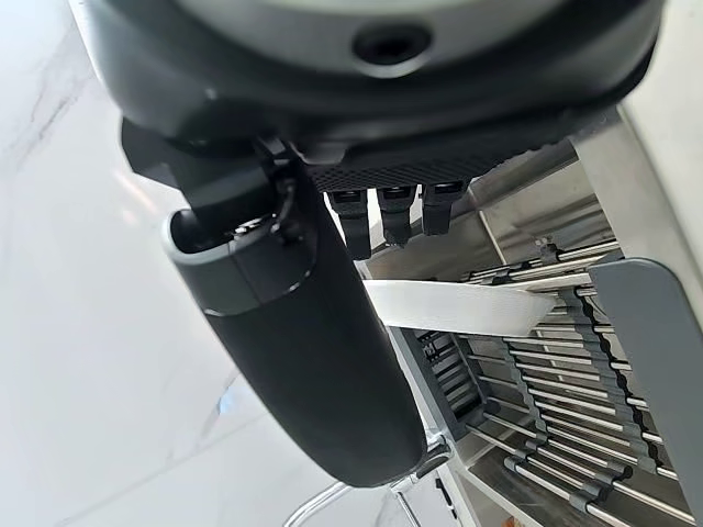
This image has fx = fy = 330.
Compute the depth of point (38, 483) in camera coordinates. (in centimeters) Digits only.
46.4
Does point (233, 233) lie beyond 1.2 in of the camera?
yes
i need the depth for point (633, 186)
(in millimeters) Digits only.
132
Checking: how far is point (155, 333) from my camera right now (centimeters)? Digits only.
51.9
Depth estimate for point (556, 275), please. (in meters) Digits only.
0.238
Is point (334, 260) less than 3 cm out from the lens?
no
